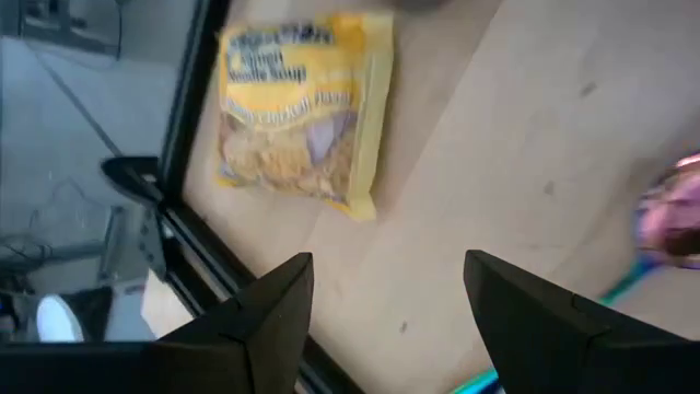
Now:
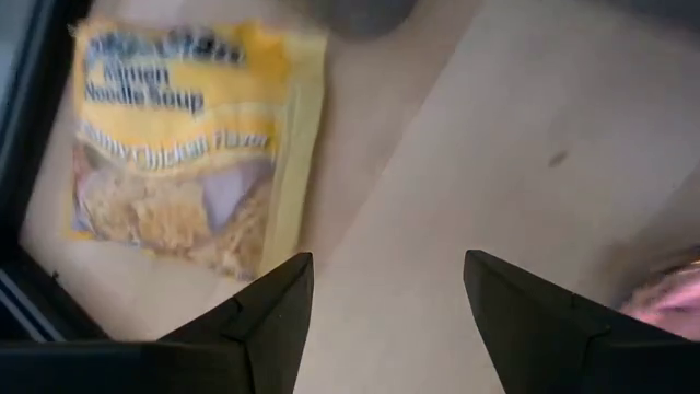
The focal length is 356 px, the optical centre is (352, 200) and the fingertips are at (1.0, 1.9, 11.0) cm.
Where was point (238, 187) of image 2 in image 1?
[332, 132]
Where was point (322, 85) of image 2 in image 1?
[391, 52]
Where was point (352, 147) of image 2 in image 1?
[417, 100]
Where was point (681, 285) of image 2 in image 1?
[686, 179]
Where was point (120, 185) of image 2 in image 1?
[251, 140]
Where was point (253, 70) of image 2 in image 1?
[340, 46]
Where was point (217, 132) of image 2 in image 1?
[315, 94]
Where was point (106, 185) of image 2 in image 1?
[242, 142]
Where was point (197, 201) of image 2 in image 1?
[303, 145]
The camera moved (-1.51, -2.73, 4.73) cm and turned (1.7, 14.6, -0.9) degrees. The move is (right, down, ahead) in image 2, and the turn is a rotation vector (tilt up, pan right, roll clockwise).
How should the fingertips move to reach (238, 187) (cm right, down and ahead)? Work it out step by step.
Same point in image 1: (332, 132)
Lens distortion: small
With the camera's turn undone = (332, 132) rotated by (-1.7, -14.6, 0.9) degrees = (239, 139)
Disparity in y = 139 - 187 = -48 px
Pixels from centre = 139 - 200 = -61 px
Depth = (focal length × move down - pixels from centre × move ahead) / disparity = (356 × (-2.73) - (-61) × 4.73) / (-48) = (-971.88 - (-288.53)) / (-48) = -683.35 / (-48) = 14.2 cm
Right of the camera = (x - centre x) × depth / focal length = (238 - 352) × 14.2 / 356 = -4.5 cm
Down from the camera = (y - centre y) × depth / focal length = (187 - 200) × 14.2 / 356 = -0.5 cm
From the fingertips = (right, down, depth) - fingertips = (-4.5, -0.5, 14.2) - (1.0, 1.9, 11.0) = (-5.5, -2.4, 3.2) cm
Between the fingers? no
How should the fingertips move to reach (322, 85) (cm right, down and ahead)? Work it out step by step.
Same point in image 1: (391, 52)
Lens distortion: small
With the camera's turn undone = (391, 52) rotated by (-1.7, -14.6, 0.9) degrees = (302, 64)
Disparity in y = 64 - 85 = -21 px
Pixels from centre = 64 - 200 = -136 px
Depth = (focal length × move down - pixels from centre × move ahead) / disparity = (356 × (-2.73) - (-136) × 4.73) / (-21) = (-971.88 - (-643.28)) / (-21) = -328.6 / (-21) = 15.6 cm
Right of the camera = (x - centre x) × depth / focal length = (322 - 352) × 15.6 / 356 = -1.3 cm
Down from the camera = (y - centre y) × depth / focal length = (85 - 200) × 15.6 / 356 = -5.0 cm
From the fingertips = (right, down, depth) - fingertips = (-1.3, -5.0, 15.6) - (1.0, 1.9, 11.0) = (-2.3, -6.9, 4.6) cm
Between the fingers? no
